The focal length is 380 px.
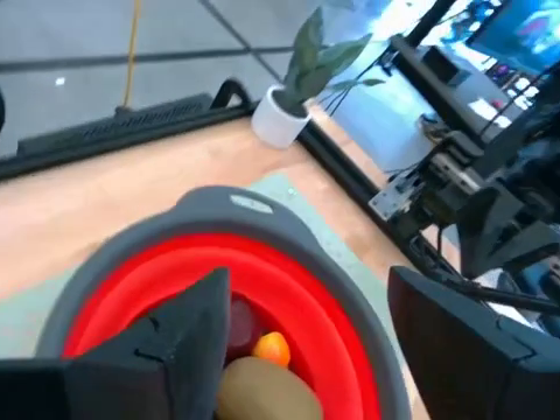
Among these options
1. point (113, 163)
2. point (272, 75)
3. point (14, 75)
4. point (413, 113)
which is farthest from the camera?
point (413, 113)

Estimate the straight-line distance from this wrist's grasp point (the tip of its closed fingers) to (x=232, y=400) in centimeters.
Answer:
13.6

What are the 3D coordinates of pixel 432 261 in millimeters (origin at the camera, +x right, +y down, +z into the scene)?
(296, 101, 737)

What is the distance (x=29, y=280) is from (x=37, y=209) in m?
0.087

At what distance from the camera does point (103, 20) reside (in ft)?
6.999

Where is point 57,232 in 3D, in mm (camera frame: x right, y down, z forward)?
(-246, 25, 410)

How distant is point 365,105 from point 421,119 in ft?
2.569

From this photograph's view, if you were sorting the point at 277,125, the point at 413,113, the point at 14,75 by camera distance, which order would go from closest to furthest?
1. the point at 277,125
2. the point at 14,75
3. the point at 413,113

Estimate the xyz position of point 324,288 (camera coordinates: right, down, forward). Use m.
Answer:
(0.032, 0.055, 0.266)

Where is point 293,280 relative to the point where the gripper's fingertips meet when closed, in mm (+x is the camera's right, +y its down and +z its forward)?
(2, 30, 162)

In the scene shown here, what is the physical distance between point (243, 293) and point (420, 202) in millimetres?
539

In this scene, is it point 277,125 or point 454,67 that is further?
point 454,67

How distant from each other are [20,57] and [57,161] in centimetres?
162.9

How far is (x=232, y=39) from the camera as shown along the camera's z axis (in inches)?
110.51

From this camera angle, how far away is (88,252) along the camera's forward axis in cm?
41.6

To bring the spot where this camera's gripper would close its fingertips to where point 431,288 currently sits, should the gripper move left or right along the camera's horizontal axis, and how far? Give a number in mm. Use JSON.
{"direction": "right", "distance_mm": 27}

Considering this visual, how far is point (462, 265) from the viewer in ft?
1.007

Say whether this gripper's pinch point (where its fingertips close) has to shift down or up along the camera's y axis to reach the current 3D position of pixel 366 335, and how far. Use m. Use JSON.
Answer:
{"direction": "down", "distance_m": 0.063}

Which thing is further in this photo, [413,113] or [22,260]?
[413,113]

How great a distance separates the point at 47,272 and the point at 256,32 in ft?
10.149

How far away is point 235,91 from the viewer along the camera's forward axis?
0.735 m

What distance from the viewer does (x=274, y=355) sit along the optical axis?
256mm

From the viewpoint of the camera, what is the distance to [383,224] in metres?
0.742

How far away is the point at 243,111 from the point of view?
0.722 meters

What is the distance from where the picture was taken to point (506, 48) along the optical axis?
0.988 m

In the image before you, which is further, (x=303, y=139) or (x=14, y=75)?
(x=14, y=75)

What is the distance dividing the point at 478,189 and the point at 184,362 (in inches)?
12.98
